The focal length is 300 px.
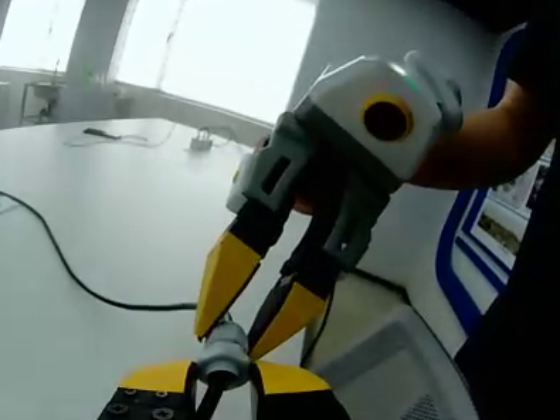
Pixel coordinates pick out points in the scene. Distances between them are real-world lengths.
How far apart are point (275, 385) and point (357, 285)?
259.3 cm

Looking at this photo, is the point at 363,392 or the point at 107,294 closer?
the point at 363,392

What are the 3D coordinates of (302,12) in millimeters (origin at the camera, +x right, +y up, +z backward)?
(276, 1693, -2187)

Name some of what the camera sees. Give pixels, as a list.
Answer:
- small grey cable gland (226, 355)

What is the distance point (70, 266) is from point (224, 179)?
0.750m

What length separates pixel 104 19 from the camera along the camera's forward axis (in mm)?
2349

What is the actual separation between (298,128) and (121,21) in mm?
3286

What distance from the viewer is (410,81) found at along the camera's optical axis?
0.134 meters

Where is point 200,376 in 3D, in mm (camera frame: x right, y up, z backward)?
(-29, -65, -101)

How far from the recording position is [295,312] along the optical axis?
144 mm

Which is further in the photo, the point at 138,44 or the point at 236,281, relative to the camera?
the point at 138,44

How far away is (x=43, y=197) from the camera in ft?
1.588

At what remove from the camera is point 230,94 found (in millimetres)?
2475

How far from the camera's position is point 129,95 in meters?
2.550

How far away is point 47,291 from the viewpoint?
0.293m

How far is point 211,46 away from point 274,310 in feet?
9.087

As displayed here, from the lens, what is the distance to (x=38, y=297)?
10.91 inches
